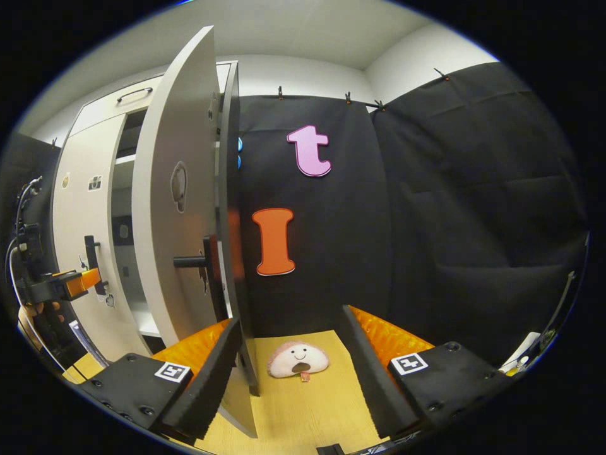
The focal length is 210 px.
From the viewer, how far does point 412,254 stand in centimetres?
93.1

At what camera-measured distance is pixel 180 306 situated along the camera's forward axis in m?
0.133

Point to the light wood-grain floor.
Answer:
(317, 411)

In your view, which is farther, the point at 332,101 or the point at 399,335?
the point at 332,101

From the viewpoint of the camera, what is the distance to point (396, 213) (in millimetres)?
1002

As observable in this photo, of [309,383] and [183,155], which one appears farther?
[309,383]

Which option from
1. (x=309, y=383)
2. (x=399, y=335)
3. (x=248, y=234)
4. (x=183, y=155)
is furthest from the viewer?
(x=248, y=234)

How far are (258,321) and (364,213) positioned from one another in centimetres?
72.3

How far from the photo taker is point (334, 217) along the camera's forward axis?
2.828ft

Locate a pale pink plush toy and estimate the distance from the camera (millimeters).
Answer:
(297, 358), 484 millimeters

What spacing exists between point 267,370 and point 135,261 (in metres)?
0.630

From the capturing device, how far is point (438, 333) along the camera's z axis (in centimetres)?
75.7

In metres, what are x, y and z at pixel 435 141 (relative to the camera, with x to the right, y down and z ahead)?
(0.648, -0.464, 0.733)

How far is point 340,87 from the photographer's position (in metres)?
0.985

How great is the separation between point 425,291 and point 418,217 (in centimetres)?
43.3

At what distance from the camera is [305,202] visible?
81.9cm

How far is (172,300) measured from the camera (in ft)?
0.400

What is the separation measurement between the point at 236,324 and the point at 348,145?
99.6 centimetres

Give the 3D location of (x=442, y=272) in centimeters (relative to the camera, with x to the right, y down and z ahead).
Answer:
(68.0, 23.4, 78.4)
